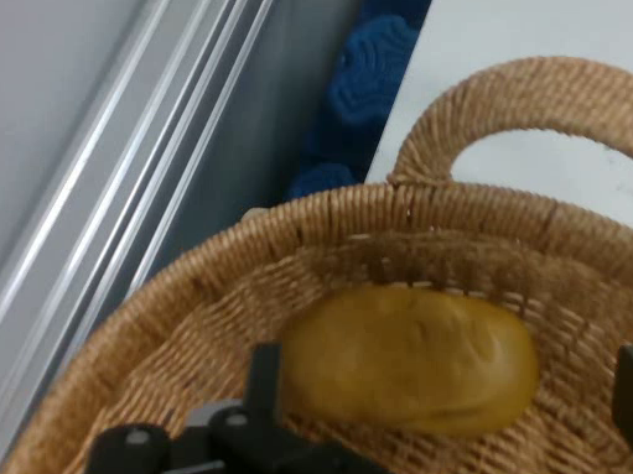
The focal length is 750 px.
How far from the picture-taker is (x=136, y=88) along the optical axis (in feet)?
1.512

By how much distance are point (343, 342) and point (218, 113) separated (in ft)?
0.864

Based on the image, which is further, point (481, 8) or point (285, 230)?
point (481, 8)

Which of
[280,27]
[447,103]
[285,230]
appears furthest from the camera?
[280,27]

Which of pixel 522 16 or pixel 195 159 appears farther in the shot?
pixel 195 159

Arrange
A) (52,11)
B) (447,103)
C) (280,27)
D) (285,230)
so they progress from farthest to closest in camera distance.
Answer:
(280,27) > (52,11) > (285,230) > (447,103)

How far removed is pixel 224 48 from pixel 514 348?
30.6 cm

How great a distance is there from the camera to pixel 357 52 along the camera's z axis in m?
0.628

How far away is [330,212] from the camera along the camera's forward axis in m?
0.258

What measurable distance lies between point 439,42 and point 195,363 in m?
0.214

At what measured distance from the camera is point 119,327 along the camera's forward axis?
252 mm

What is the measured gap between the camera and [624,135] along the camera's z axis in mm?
205

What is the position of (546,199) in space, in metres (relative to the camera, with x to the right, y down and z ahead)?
(0.074, -0.012, 0.242)

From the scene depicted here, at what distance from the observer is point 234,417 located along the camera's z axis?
5.12 inches

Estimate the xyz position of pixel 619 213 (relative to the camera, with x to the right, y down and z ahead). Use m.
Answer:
(0.135, -0.011, 0.334)

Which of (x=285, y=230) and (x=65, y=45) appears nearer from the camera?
(x=285, y=230)

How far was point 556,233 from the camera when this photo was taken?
24.3 cm

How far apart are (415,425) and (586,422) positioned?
0.069 m

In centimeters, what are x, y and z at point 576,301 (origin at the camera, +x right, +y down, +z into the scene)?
(9.2, 2.3, 26.6)

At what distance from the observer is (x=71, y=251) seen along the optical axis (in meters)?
0.417

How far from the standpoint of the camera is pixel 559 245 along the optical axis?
0.248 metres

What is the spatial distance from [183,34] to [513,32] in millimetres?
208

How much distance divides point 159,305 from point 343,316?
69 millimetres
